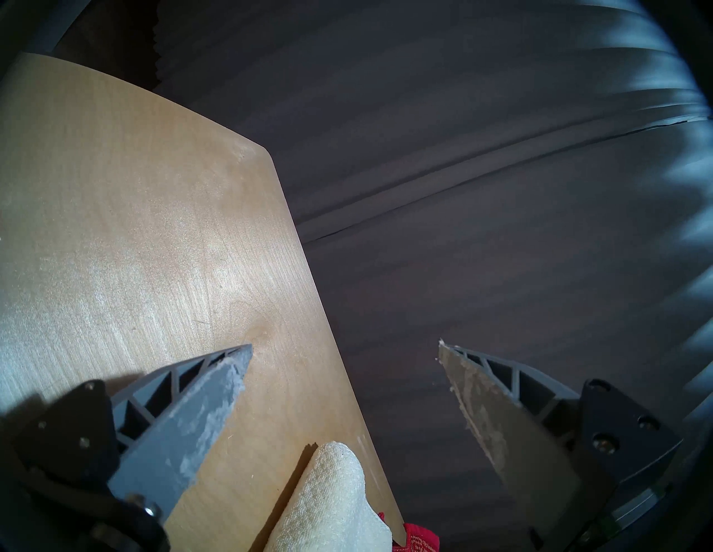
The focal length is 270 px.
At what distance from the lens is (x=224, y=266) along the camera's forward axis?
258mm

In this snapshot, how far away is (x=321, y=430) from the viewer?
12.69 inches

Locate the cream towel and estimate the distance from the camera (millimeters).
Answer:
(332, 502), 218 millimeters

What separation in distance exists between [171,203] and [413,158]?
80.3 cm

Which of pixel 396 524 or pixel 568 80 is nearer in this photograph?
pixel 396 524

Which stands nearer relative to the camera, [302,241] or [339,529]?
[339,529]

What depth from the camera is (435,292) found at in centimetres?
91.4

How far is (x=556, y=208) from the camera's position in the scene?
31.18 inches

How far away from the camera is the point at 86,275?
0.444 feet

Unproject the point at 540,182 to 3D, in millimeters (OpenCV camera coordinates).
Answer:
(601, -295, 792)

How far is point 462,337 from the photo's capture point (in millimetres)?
912

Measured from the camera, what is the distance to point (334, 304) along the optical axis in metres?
1.003

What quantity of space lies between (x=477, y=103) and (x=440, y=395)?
1.004 m

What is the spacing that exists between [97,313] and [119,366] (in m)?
0.034

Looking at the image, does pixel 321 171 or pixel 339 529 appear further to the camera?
pixel 321 171

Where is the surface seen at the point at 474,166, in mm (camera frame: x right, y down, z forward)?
(390, -343, 825)

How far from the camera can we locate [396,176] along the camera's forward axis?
2.895 ft

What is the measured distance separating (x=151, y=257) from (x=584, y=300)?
111.7 cm
